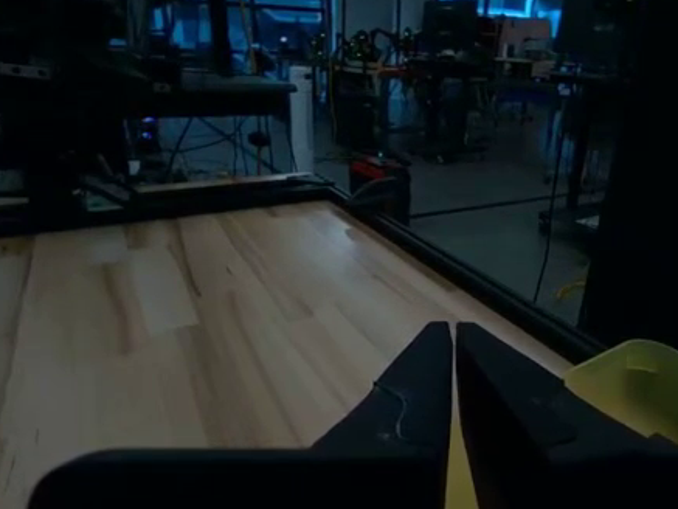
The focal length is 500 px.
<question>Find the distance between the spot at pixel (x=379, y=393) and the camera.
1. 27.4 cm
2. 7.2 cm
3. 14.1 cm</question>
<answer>2</answer>
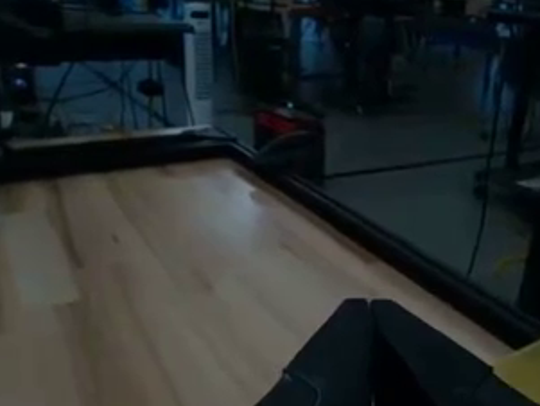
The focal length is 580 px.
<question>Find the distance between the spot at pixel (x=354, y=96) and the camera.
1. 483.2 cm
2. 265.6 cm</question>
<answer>1</answer>
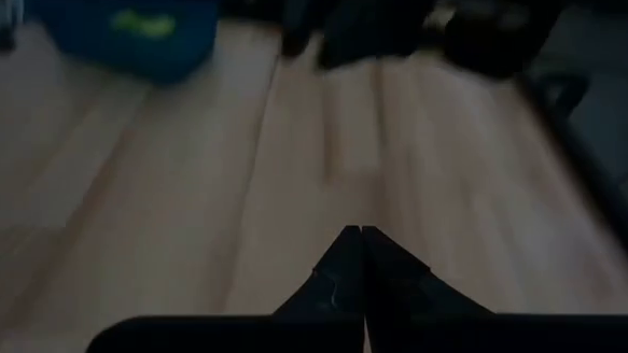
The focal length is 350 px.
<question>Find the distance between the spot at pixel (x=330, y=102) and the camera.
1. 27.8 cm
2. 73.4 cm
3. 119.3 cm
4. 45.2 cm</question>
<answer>4</answer>
